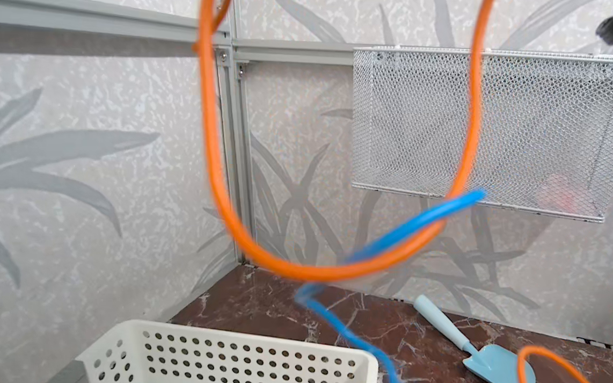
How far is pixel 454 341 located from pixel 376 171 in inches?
10.36

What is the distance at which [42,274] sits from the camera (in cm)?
46.8

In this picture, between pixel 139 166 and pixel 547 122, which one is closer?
pixel 547 122

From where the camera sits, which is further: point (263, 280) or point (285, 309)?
point (263, 280)

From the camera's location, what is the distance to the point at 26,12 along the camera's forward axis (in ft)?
1.34

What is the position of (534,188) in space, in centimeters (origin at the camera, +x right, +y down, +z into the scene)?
(30.8, -0.5, 44.4)

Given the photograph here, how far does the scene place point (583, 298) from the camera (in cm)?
52.5

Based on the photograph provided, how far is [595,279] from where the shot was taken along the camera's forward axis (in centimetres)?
51.0

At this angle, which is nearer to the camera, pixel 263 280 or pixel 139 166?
pixel 139 166

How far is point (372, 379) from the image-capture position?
1.107ft

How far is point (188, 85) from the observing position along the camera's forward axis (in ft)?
2.09

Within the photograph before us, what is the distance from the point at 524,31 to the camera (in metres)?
0.49

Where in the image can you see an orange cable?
(331, 273)

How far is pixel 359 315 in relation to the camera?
566 millimetres

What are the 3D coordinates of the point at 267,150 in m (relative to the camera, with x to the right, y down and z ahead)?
(-0.068, -0.070, 0.723)

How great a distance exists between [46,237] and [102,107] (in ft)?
0.52

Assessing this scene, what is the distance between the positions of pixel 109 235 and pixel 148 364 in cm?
17.8

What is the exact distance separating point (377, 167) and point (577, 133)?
0.935ft
